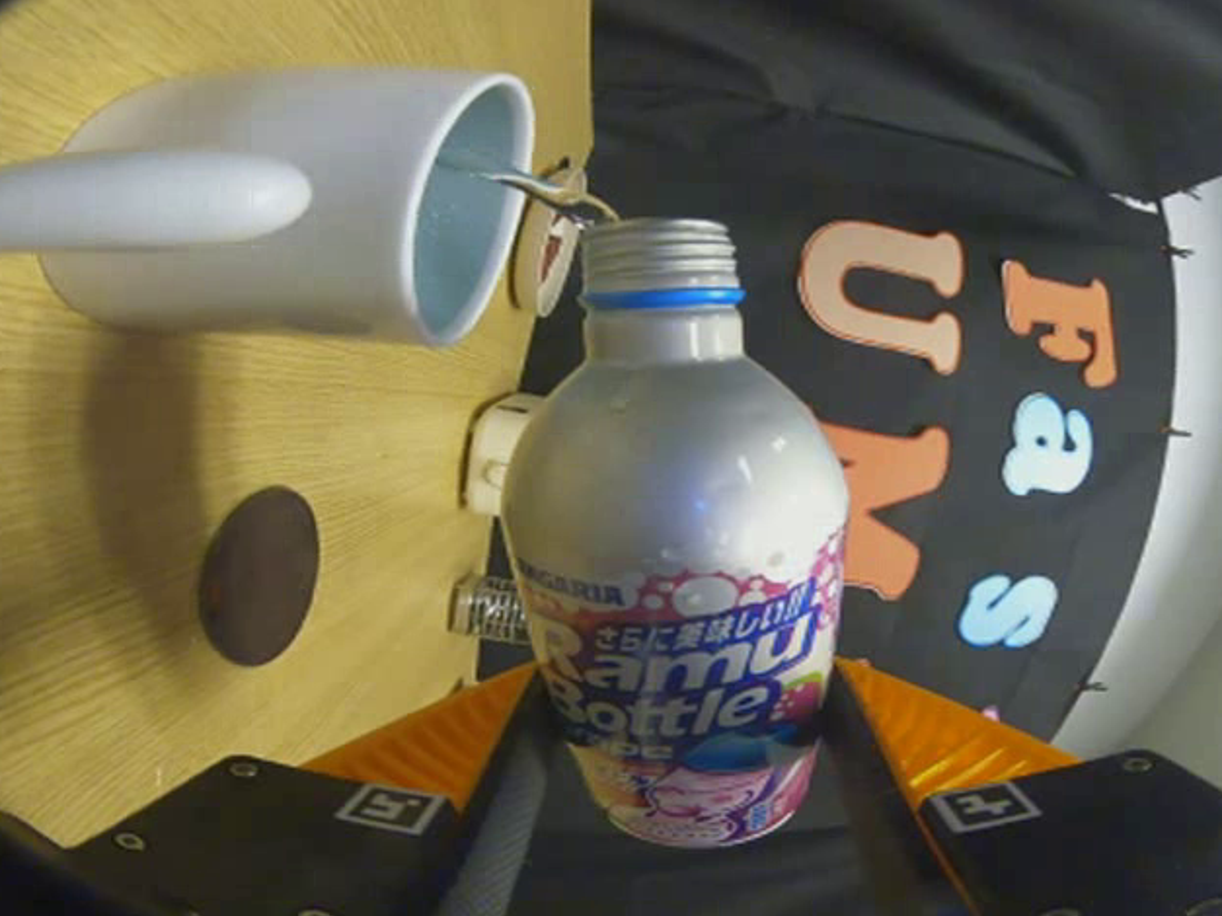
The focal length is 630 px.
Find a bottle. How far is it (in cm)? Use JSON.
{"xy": [679, 482], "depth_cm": 9.1}
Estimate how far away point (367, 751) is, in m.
0.090
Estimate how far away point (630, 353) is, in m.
0.100
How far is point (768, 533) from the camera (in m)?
0.094
